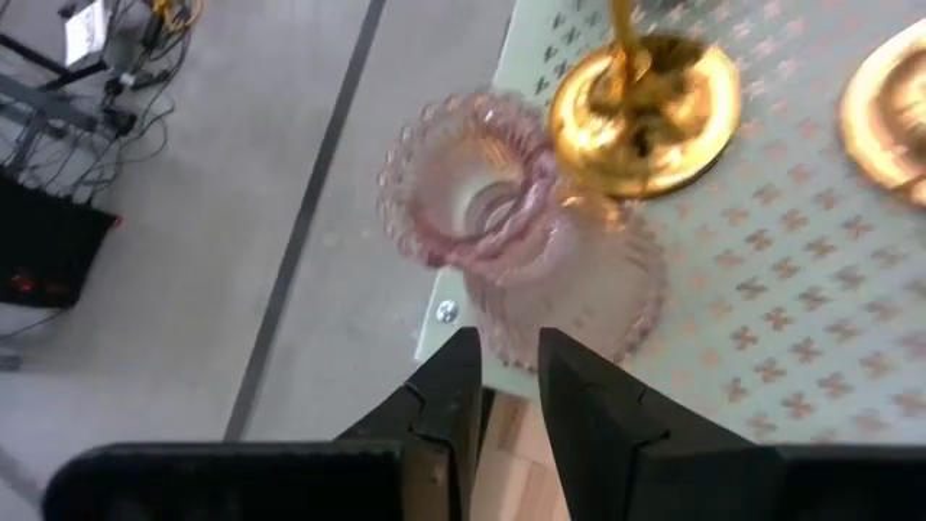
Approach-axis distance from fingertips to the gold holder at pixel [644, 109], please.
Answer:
About 6.9 cm.
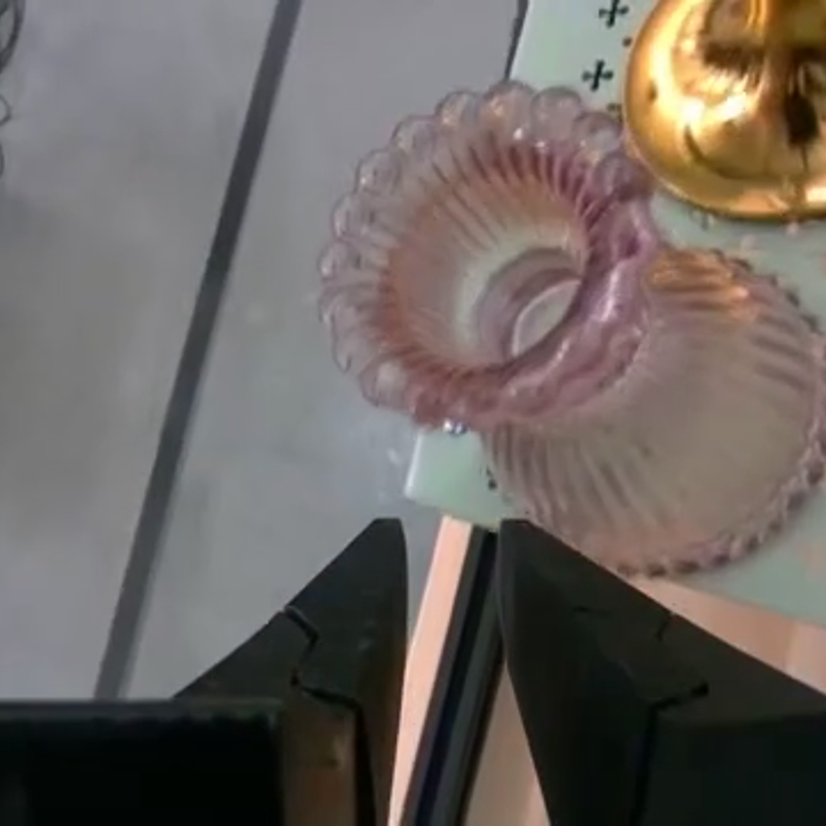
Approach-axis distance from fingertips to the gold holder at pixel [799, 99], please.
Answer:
About 5.3 cm.
